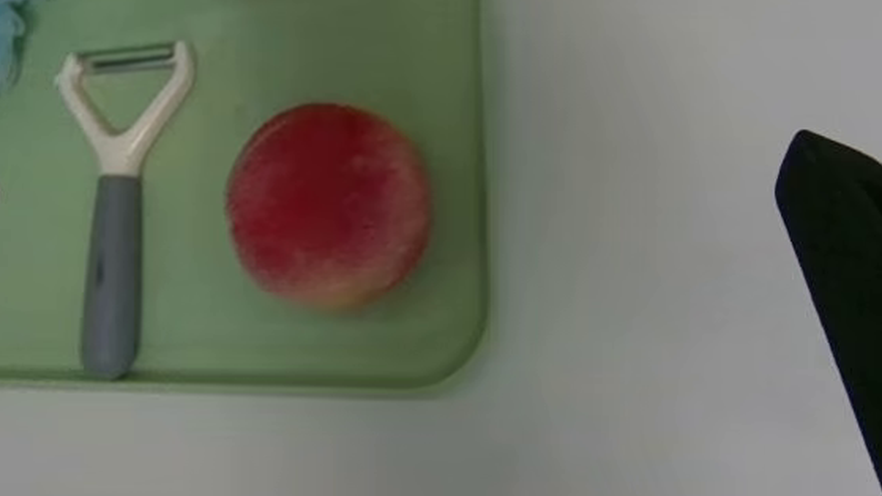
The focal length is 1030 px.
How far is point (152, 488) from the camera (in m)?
0.428
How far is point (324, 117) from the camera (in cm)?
34.8
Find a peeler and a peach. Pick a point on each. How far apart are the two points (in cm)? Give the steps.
Peeler: at (120, 146), depth ~ 43.2 cm
Peach: at (330, 193), depth ~ 33.7 cm
Gap in the image plane ~ 8.8 cm
Depth gap = 43.2 - 33.7 = 9.5 cm
Total distance = sqrt(gap in the image plane**2 + depth gap**2) = sqrt(8.8**2 + 9.5**2) = 12.9 cm
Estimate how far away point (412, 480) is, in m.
0.384
